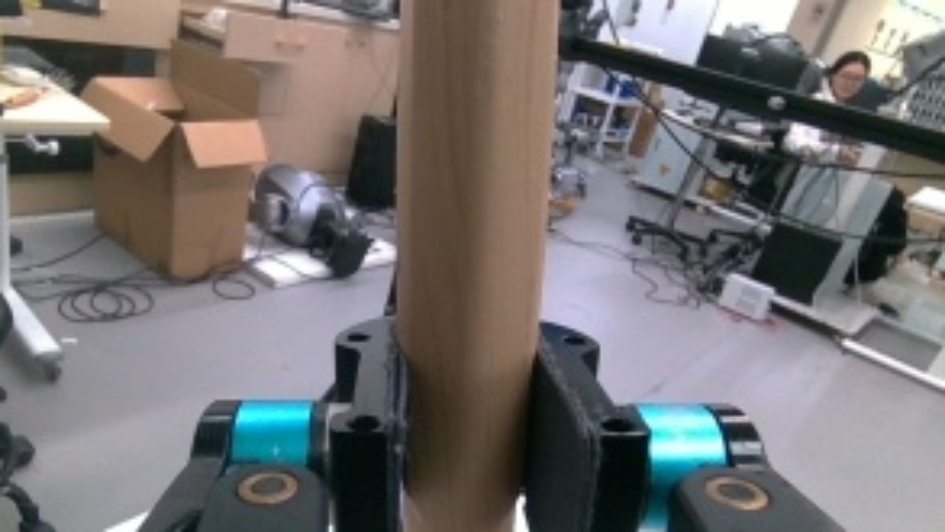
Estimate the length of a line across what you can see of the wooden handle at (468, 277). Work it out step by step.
Real size ≈ 1.9 cm
Edge pixels: (398, 274), (540, 281)
Size in the image = sqrt((540 - 398)^2 + (281 - 274)^2) = 142 px
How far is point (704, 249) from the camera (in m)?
3.575
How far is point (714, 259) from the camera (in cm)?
346.5
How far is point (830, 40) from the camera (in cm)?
447.0
